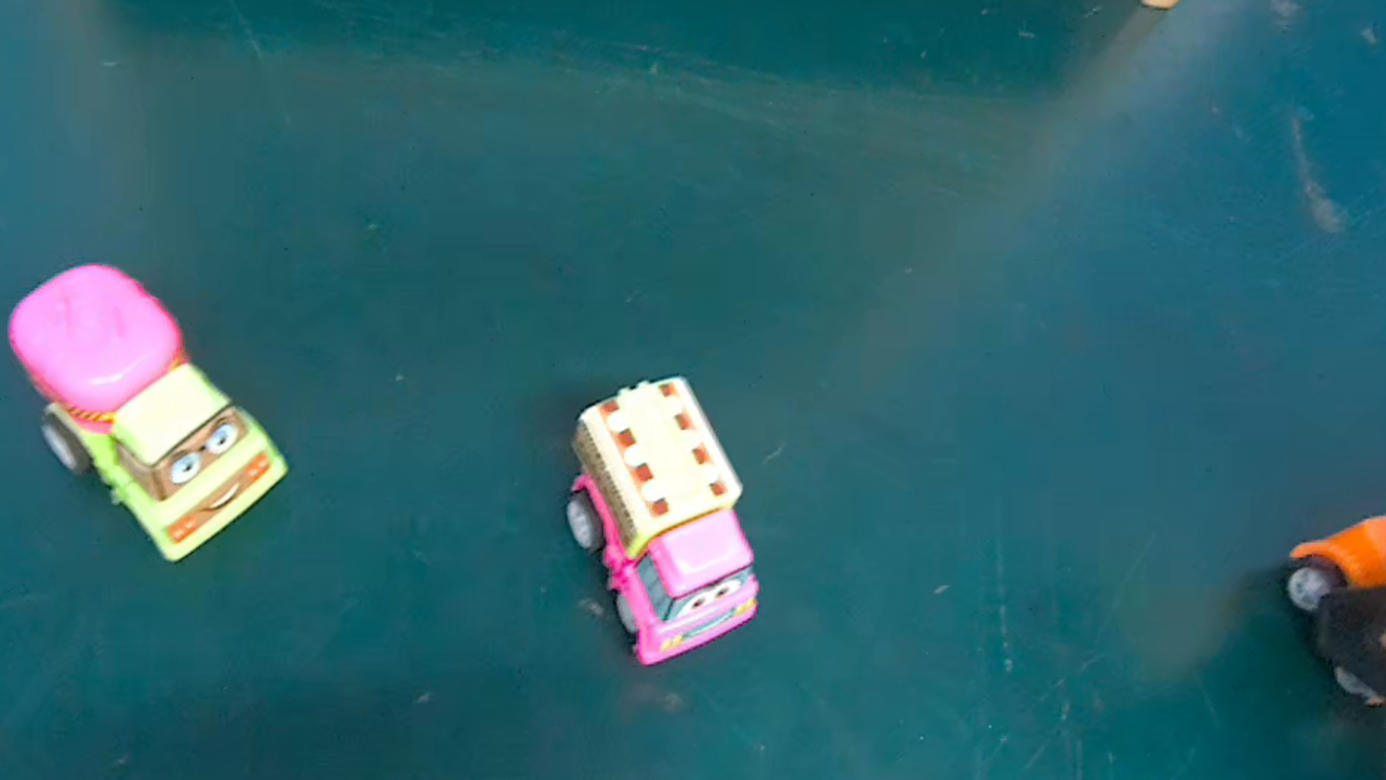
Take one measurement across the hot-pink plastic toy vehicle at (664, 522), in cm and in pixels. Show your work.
Actual span ~ 5.5 cm
Edge pixels: (601, 403), (723, 633)
Apparent span = sqrt((723 - 601)**2 + (633 - 403)**2) = 260 px
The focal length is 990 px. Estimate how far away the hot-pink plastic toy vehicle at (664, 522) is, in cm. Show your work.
Distance = focal length * actual span / apparent span = 990 * 5.5 / 260 = 20.9 cm
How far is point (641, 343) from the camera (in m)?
0.257
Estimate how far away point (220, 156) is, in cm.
24.9
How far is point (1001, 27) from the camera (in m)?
0.349
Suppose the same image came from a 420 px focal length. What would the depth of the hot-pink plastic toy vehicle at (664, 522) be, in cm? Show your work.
Distance = focal length * actual span / apparent span = 420 * 5.5 / 260 = 8.9 cm
